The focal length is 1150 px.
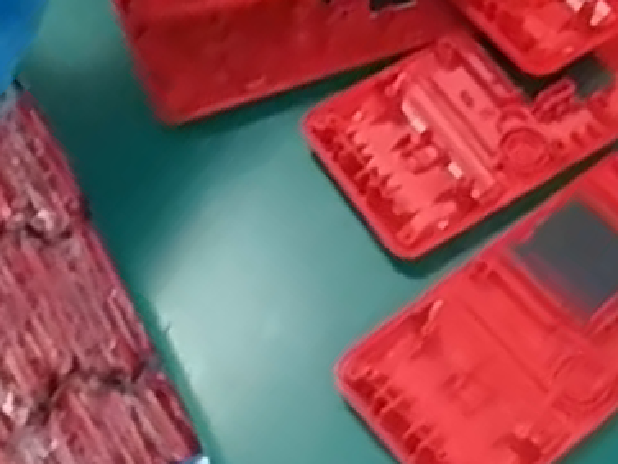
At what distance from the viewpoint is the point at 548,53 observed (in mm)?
365

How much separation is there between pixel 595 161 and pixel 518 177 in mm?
26

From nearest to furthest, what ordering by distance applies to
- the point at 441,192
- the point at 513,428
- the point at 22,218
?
the point at 513,428 → the point at 441,192 → the point at 22,218

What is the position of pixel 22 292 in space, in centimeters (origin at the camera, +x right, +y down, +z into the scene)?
(-23.5, 5.0, 95.5)

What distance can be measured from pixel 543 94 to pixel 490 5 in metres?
0.033

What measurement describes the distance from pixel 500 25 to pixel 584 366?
114 mm

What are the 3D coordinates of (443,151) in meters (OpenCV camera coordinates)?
(0.043, -0.026, 0.367)

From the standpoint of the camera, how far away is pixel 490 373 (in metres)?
0.330

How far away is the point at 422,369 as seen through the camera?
331 millimetres

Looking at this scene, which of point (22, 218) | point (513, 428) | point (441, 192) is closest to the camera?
point (513, 428)

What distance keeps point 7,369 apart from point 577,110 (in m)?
0.651

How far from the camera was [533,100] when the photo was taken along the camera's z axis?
1.202 ft

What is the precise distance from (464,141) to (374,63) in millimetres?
41

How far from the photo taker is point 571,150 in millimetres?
360

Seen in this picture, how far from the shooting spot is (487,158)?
1.196 feet

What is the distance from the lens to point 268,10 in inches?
15.42

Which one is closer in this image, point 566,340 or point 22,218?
point 566,340

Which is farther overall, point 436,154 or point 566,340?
point 436,154

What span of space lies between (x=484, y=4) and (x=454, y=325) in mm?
106

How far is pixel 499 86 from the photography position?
0.372 m

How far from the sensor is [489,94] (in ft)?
1.222

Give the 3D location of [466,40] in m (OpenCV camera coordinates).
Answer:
(0.052, -0.063, 0.379)
